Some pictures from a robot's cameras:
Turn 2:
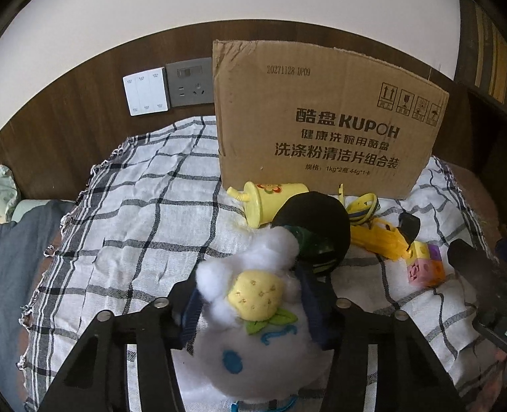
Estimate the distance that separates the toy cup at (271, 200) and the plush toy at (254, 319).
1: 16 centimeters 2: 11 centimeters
2

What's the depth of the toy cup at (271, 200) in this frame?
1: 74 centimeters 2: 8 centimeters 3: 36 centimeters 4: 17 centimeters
4

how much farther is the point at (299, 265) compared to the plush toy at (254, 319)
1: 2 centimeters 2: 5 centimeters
1

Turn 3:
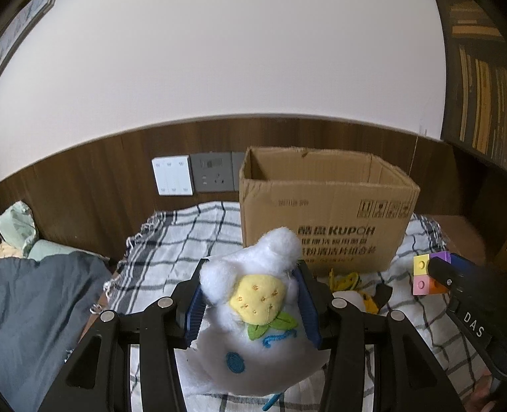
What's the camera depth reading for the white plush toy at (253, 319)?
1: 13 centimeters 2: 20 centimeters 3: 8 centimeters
3

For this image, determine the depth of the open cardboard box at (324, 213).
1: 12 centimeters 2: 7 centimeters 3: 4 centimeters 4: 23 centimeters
4

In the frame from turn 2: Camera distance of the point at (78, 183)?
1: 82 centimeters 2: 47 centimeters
2

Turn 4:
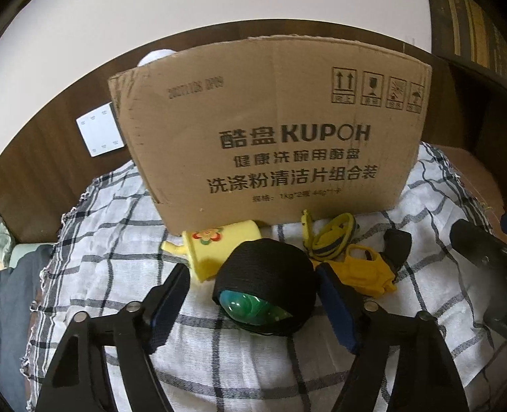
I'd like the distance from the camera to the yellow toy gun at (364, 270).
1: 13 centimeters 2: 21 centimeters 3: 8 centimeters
1

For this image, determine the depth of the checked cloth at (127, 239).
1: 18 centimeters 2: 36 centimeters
1

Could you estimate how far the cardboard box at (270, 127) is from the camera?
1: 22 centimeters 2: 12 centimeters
2

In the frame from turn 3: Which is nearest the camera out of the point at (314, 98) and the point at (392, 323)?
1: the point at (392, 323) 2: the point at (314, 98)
1

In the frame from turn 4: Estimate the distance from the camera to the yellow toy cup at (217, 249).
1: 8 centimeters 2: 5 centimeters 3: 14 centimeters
3

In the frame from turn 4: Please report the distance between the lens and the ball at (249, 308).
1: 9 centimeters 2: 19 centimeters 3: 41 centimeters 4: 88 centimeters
1

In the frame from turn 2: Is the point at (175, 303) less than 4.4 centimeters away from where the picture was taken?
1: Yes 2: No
2

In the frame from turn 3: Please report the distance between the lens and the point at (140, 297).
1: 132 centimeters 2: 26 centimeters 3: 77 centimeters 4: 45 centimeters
2

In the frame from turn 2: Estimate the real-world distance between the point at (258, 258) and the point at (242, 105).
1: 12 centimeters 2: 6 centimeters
1

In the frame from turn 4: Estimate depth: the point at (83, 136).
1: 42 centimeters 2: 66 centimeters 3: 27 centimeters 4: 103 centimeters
3

